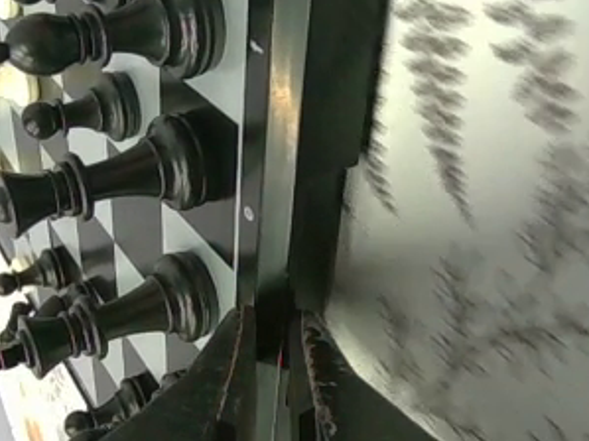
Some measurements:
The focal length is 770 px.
Input: please estimate depth for the board at <268, 48>
Output: approximately 12.0 cm
Input: So which is further, the surface at <456, 384> or the surface at <586, 294>?
Output: the surface at <456, 384>
Input: Along the viewing direction, how far away is the surface at <111, 325>?
Output: approximately 17.2 cm
Input: How far does the surface at <391, 290> lie from the point of view of this shot?
Output: approximately 13.8 cm
Input: Find the distance between the surface at <239, 97> and the surface at <491, 420>.
Output: approximately 6.8 cm
Input: distance from camera to the surface at <491, 420>?
Output: approximately 12.3 cm
Input: In this picture, how far from the camera is the surface at <239, 97>?
Output: approximately 13.3 cm
